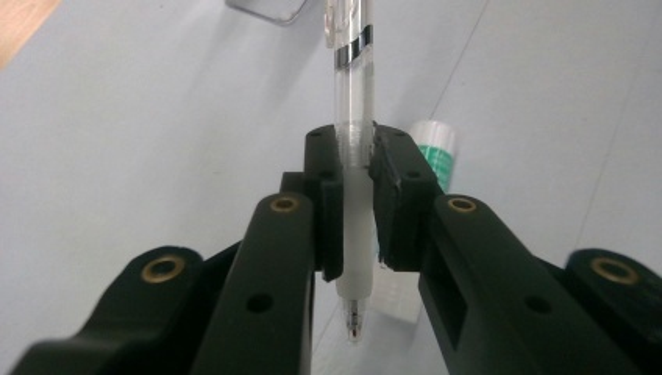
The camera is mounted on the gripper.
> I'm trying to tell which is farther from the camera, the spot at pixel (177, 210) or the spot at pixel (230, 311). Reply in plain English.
I'd go with the spot at pixel (177, 210).
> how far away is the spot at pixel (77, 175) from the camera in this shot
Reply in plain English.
Approximately 21.5 centimeters.
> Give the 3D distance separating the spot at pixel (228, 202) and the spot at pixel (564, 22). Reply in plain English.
Just about 23.0 centimeters.
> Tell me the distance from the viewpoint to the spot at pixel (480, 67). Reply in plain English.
Its depth is about 20.3 centimeters.
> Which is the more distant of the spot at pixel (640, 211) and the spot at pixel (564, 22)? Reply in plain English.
The more distant is the spot at pixel (564, 22).
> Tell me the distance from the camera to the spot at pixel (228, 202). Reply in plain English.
About 19.7 centimeters from the camera.
